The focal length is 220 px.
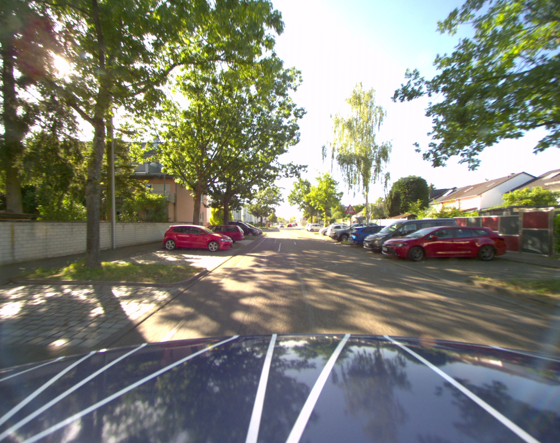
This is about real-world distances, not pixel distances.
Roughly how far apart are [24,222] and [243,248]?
9956 mm

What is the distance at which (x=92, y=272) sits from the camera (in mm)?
6355

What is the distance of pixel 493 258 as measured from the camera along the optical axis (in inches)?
349

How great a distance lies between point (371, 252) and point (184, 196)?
22843 millimetres

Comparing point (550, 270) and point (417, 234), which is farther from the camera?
point (417, 234)

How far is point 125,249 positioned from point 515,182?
4580cm

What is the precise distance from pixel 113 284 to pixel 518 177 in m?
45.5

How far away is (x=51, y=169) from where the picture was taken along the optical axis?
8301 mm

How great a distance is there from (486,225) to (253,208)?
49.4 m

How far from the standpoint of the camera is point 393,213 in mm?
23938

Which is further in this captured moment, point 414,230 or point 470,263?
point 414,230

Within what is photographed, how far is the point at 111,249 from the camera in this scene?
10.9 metres

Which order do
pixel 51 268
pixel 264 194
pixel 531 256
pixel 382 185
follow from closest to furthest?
pixel 51 268
pixel 531 256
pixel 382 185
pixel 264 194

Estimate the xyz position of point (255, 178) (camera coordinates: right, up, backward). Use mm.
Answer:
(-2584, 4499, -22822)

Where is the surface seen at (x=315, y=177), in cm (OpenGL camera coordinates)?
(534, 668, -3326)

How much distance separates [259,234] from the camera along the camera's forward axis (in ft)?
87.0

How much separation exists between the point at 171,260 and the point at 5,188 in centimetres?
633

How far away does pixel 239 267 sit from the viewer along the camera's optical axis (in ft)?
27.8

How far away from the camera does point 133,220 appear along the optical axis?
43.4ft

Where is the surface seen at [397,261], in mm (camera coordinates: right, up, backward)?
(5048, -1718, -9440)

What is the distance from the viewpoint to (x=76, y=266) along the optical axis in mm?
6951

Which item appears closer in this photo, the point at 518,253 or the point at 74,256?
the point at 74,256

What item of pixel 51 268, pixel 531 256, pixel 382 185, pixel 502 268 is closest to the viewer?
pixel 51 268
